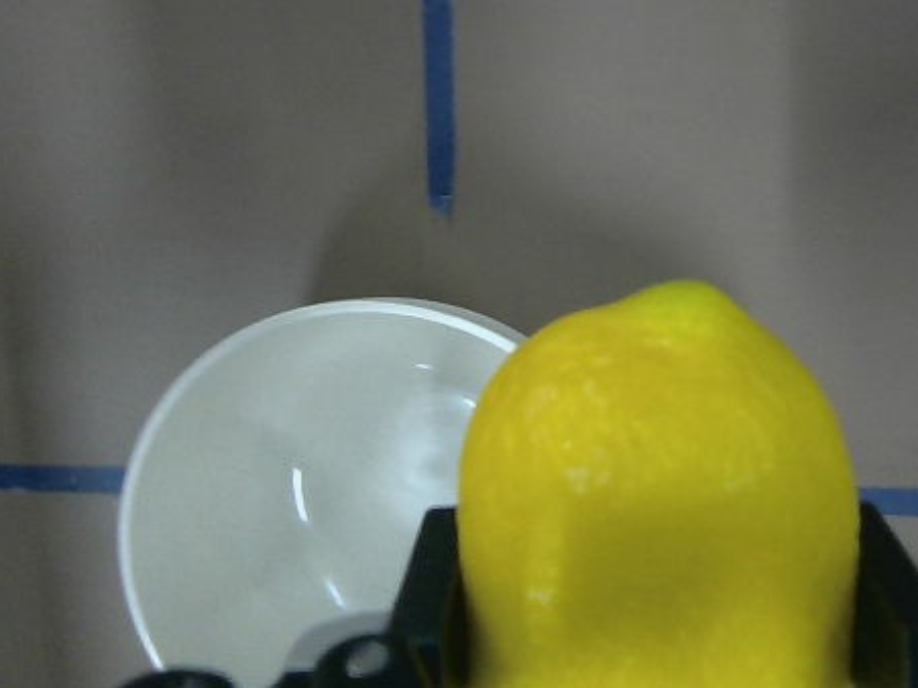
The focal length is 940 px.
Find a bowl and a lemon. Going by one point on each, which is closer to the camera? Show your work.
Bowl: at (285, 467), depth ~ 31.7 cm
Lemon: at (658, 516), depth ~ 13.3 cm
Compare the depths: 13.3 < 31.7
Answer: lemon
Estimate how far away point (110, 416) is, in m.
0.34
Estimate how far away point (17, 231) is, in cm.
33.0
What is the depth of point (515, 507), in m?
0.14
